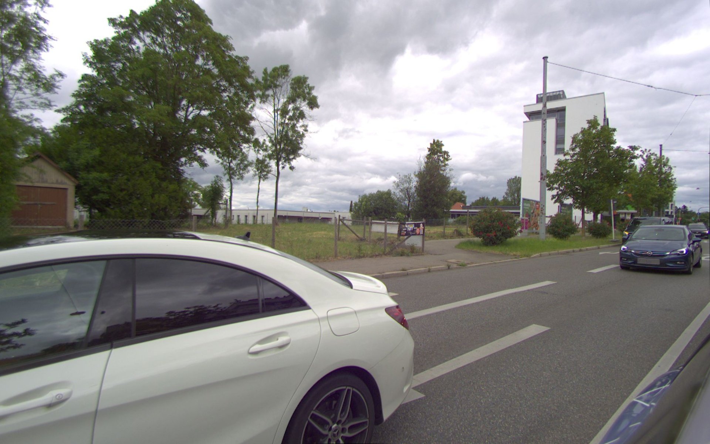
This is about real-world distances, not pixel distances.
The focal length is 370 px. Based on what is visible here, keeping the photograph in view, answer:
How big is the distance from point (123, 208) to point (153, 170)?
2.75 meters

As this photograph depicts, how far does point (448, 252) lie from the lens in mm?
15692

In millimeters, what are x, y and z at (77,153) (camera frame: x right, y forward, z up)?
(-14644, 19746, 3341)

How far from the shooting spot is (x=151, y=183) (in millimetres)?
22333

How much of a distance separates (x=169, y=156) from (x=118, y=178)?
4.89 m

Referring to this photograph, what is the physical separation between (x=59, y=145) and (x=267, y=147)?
71.5ft

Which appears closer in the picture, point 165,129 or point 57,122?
point 57,122

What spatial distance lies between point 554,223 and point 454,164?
42.2 metres

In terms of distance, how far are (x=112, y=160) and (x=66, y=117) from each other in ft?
13.0

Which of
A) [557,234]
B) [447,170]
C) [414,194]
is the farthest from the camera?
[447,170]

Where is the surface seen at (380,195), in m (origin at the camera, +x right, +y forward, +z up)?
(4.64, 55.81, 3.29)

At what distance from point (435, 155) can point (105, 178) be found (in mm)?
50590

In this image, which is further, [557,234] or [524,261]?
[557,234]

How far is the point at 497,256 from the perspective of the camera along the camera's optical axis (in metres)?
14.9

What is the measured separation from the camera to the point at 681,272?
10944mm

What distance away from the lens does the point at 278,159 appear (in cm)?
3199

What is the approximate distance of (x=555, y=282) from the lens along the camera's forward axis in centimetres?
893

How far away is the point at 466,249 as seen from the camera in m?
16.9

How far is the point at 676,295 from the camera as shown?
742 centimetres

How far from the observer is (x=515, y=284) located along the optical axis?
8539mm

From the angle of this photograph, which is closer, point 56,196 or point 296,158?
point 56,196

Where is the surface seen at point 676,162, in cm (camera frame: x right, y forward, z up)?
(3879, 4371, 630)

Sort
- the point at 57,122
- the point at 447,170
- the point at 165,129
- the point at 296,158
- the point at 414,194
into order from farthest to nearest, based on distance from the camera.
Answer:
1. the point at 447,170
2. the point at 414,194
3. the point at 296,158
4. the point at 165,129
5. the point at 57,122
